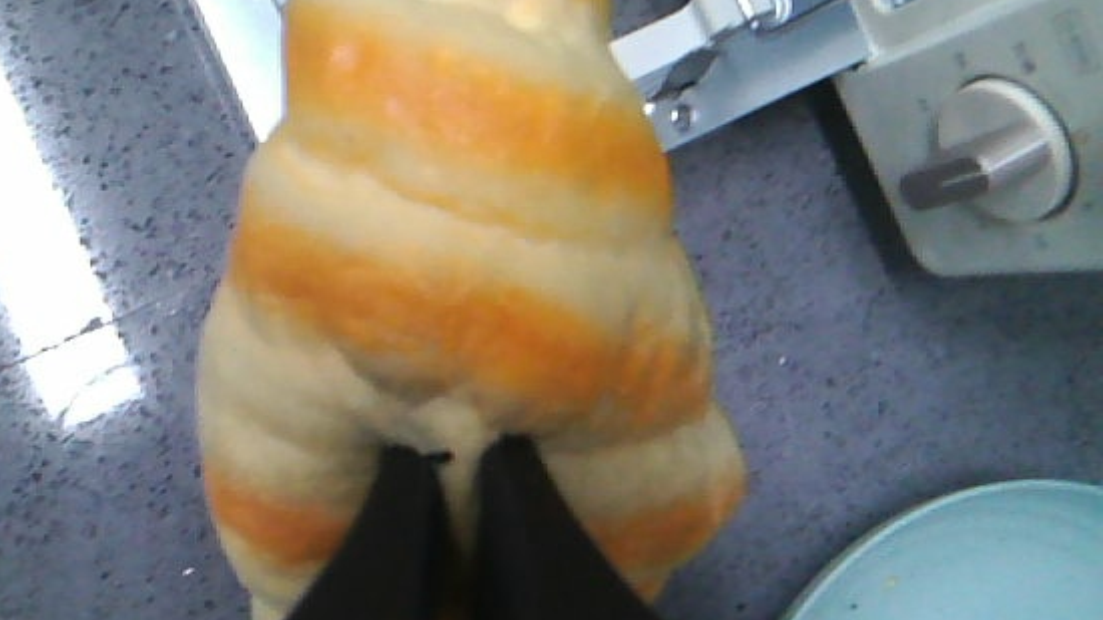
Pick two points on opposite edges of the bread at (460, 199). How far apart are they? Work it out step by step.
Actual size: about 5.5 cm
Edges: (240, 223), (669, 177)
Size in pixels = sqrt((669 - 240)^2 + (223 - 177)^2) = 431 px
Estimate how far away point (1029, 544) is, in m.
0.319
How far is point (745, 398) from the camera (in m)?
0.308
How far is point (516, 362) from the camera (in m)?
0.109
